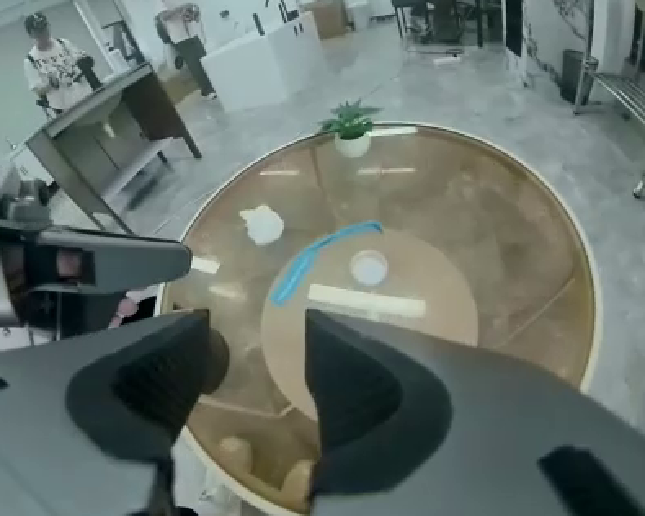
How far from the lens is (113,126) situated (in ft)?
3.553

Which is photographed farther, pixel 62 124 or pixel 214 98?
pixel 214 98

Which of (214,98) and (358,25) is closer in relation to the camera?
(214,98)

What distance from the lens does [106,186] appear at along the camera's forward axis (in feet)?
3.615

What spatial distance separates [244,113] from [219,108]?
1.747 feet

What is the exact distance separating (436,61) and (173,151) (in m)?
2.294

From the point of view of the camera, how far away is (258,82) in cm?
158.8

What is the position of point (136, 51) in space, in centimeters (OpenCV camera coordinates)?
(-326.8, -369.6, 262.0)

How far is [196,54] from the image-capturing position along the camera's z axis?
193.7 centimetres

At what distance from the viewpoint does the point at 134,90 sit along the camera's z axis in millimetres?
1009

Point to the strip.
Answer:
[296,270]

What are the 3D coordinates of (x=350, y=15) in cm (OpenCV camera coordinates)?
(70.2, -372.3, 283.3)

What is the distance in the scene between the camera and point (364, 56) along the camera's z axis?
6.634ft

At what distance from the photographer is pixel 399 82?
1.489 m

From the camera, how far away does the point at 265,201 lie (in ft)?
1.494

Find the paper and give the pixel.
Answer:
(262, 221)

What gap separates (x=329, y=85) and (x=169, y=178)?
1463 millimetres

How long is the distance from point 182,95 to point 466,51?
367.5 centimetres

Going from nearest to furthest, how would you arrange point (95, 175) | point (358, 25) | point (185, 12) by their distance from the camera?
point (95, 175)
point (185, 12)
point (358, 25)
